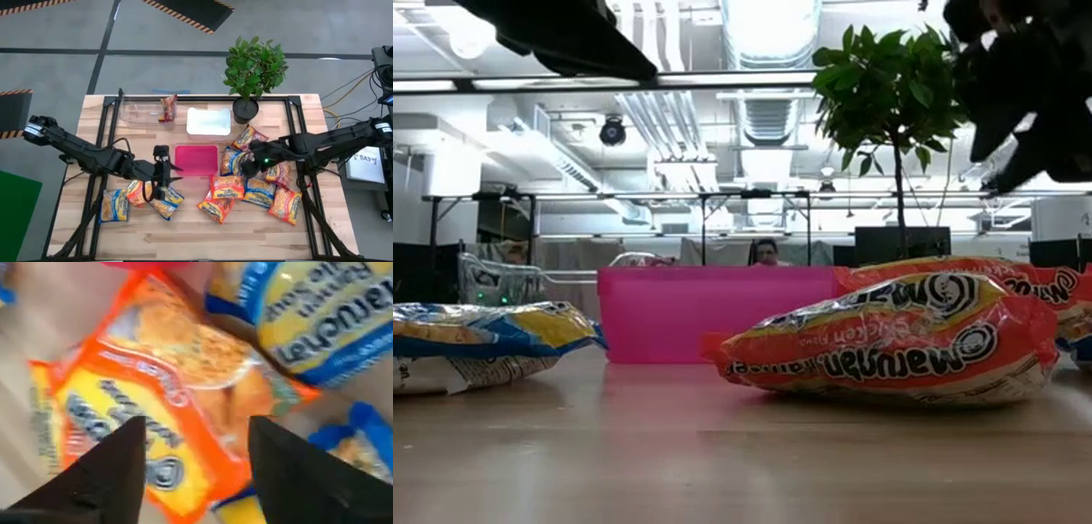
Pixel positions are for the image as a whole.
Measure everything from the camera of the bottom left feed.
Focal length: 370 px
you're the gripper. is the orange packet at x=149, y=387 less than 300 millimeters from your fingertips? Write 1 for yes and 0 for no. 1
